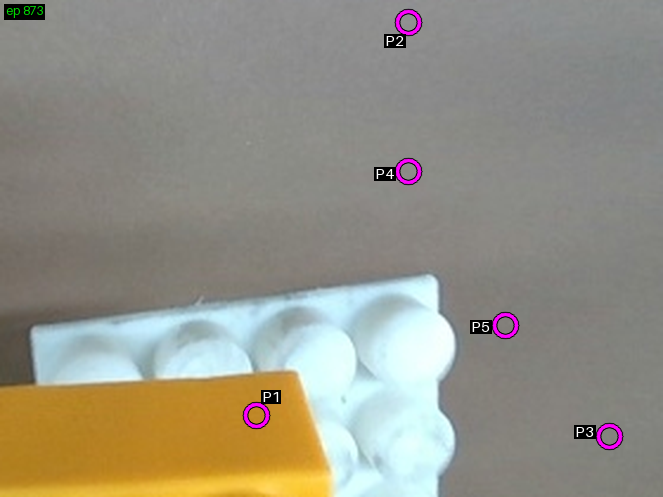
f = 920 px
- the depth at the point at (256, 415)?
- approximately 15.7 cm
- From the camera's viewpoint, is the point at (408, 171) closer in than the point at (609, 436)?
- yes
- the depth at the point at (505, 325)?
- approximately 31.8 cm
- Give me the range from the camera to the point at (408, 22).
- approximately 27.9 cm
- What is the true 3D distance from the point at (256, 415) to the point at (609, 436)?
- approximately 22.1 cm
